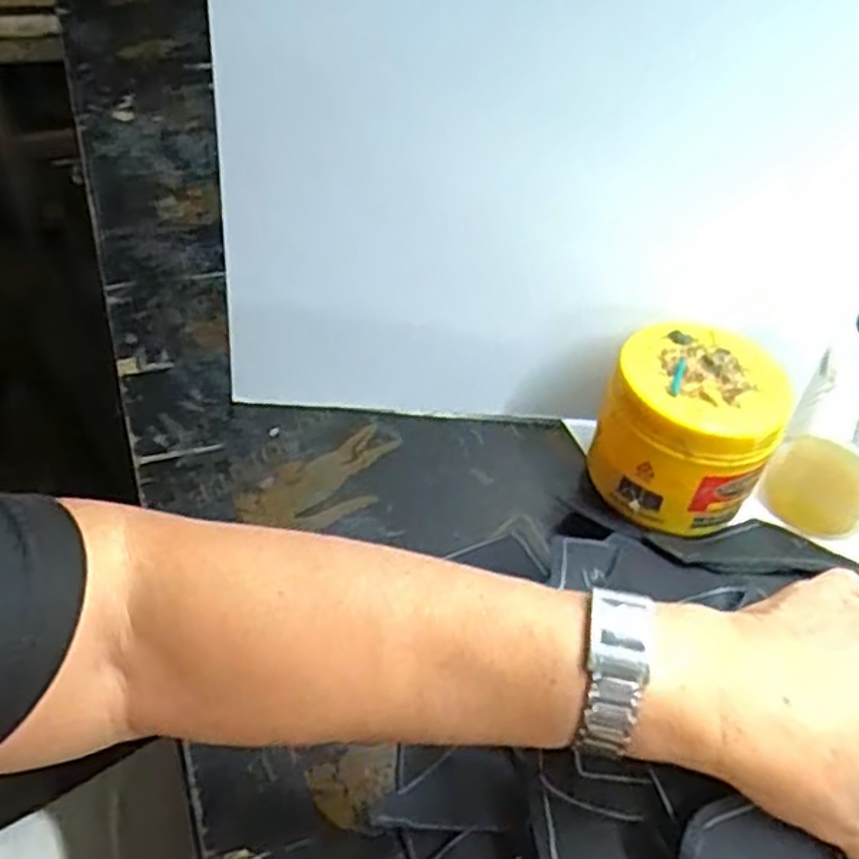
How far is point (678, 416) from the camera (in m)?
0.447
